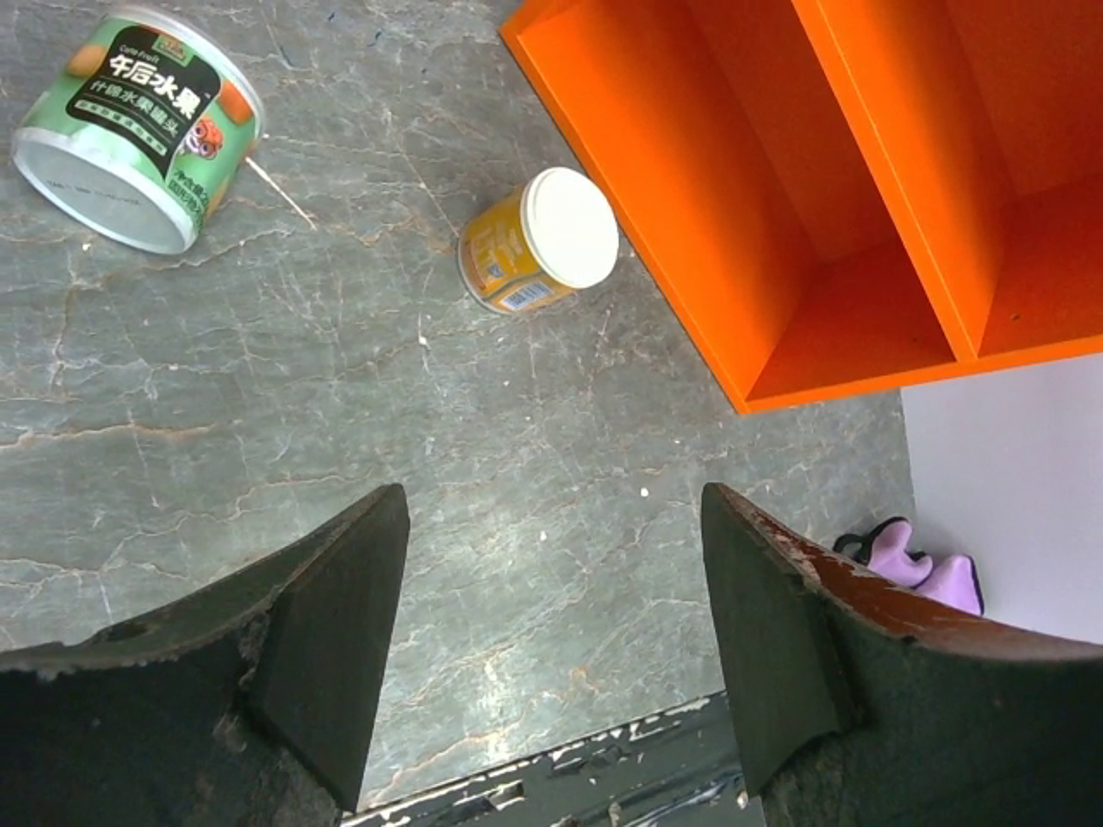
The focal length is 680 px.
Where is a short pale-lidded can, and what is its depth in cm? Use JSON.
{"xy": [545, 242], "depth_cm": 35.4}
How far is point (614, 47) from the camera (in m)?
0.513
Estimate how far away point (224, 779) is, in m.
0.071
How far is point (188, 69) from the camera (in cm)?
25.2
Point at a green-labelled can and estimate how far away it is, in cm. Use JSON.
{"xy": [135, 142], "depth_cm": 23.9}
